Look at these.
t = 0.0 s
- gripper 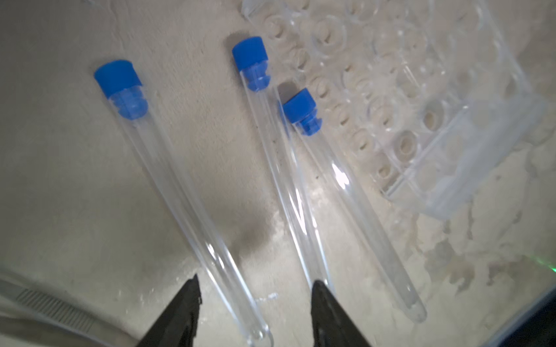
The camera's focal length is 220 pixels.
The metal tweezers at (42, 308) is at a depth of 0.099 m.
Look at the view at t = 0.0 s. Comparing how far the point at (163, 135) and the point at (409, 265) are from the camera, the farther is the point at (409, 265).
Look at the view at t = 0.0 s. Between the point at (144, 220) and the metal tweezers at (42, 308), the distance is 0.063 m.
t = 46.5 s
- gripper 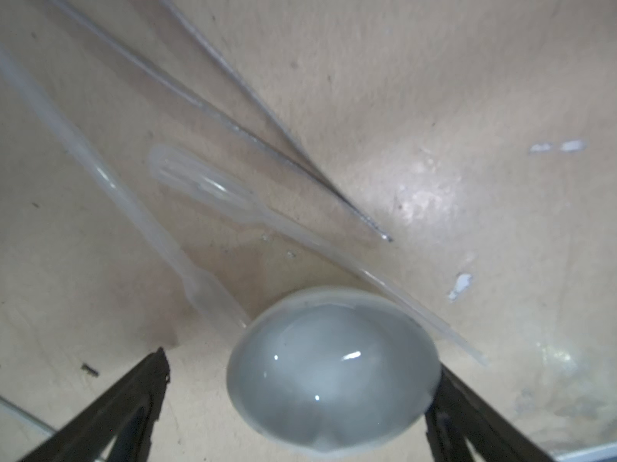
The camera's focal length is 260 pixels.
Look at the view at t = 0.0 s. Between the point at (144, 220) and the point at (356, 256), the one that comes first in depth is the point at (144, 220).
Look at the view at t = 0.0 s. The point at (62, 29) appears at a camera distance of 0.087 m.
